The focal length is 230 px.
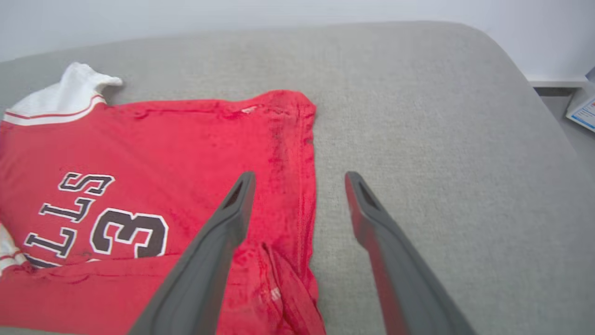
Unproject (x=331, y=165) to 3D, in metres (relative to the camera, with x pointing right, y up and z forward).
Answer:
(0.036, 0.001, 0.232)

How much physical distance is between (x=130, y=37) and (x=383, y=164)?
744mm

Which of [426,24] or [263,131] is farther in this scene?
[426,24]

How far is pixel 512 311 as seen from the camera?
0.167 m

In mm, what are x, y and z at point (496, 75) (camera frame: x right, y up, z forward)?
(268, 121, 292)

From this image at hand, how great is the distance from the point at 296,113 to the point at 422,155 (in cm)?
13.9

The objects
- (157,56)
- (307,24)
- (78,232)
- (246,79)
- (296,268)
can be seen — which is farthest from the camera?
(307,24)

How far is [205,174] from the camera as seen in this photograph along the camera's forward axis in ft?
0.766

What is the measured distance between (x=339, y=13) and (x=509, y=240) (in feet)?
1.825

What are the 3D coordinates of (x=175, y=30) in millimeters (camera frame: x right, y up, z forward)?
(-315, 357, 583)

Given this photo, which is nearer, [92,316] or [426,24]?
[92,316]

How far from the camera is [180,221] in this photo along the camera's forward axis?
0.212 meters

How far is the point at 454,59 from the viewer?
1.014 ft

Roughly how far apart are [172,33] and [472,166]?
2.354ft

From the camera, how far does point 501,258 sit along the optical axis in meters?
0.183

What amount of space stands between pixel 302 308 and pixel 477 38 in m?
0.464

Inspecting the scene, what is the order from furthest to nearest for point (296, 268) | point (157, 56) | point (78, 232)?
point (157, 56) > point (78, 232) > point (296, 268)

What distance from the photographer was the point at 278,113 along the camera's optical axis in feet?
0.813

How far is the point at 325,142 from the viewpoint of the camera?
246mm

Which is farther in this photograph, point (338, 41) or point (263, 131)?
point (338, 41)

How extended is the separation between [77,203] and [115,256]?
80 millimetres

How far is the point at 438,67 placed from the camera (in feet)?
0.984

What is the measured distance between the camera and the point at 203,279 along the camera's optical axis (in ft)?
0.201
